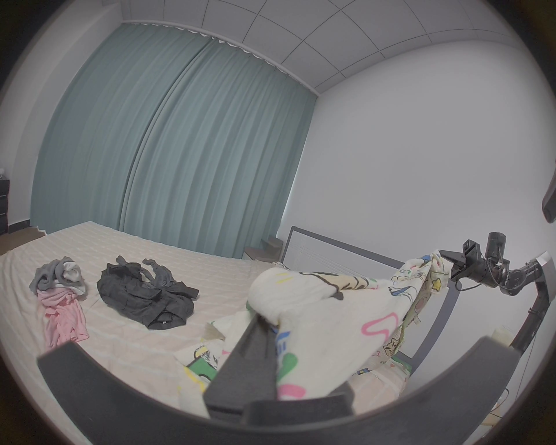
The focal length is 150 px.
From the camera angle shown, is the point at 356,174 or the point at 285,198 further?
the point at 285,198

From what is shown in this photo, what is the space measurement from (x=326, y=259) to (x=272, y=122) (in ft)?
5.440

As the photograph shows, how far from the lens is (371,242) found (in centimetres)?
83.8

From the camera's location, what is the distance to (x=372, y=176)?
94.3cm

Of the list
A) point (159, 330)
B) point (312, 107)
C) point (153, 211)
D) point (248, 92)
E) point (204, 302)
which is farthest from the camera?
point (312, 107)

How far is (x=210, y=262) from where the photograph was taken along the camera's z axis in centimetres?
111.9

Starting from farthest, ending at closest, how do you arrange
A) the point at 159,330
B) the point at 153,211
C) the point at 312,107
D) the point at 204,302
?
the point at 312,107
the point at 153,211
the point at 204,302
the point at 159,330

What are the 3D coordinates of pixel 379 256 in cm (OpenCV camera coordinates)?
(59.7, 19.6, 75.1)

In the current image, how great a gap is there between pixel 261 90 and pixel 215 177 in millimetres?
1252

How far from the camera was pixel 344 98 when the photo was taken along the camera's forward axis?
136.9 cm

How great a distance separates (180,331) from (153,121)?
5.679ft

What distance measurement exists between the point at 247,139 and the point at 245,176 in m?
0.424

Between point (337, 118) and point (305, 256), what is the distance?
1536 millimetres

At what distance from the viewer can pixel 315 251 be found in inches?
48.44

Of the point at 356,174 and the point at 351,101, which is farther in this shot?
the point at 351,101

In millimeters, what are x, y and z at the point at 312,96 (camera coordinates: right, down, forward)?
(546, -1908, 1824)

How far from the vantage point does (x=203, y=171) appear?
53.93 inches

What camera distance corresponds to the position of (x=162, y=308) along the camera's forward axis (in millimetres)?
426

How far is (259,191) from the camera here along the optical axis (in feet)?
5.652

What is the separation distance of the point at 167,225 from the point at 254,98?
1.727 m

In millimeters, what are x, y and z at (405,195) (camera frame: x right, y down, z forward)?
(753, -154, 700)

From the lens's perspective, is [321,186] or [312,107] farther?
[312,107]

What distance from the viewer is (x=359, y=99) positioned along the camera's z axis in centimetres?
116.7
